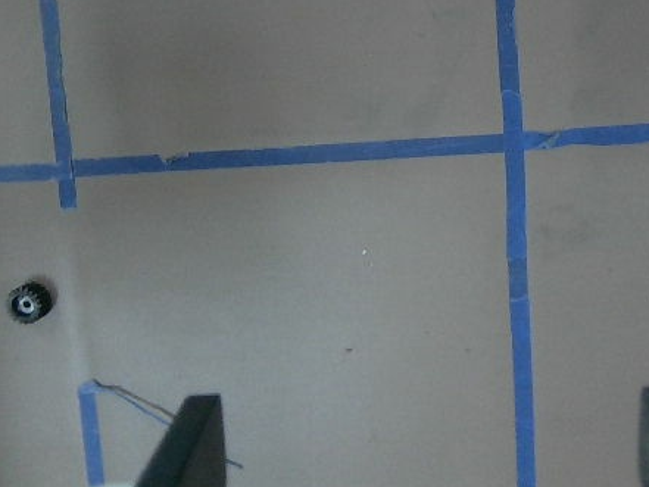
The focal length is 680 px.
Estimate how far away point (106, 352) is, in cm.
38.8
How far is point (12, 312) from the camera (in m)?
0.385
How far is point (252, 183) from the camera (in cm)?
37.1
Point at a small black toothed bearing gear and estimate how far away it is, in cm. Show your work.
Position in the image: (28, 300)
Edge pixels: (9, 312), (49, 293)
Span in pixels = √((49 - 9)² + (312 - 293)²) = 44 px
Real span ≈ 2.5 cm
Distance from the camera = focal length · real span / span in pixels = 680 · 2.5 / 44 = 38.6 cm
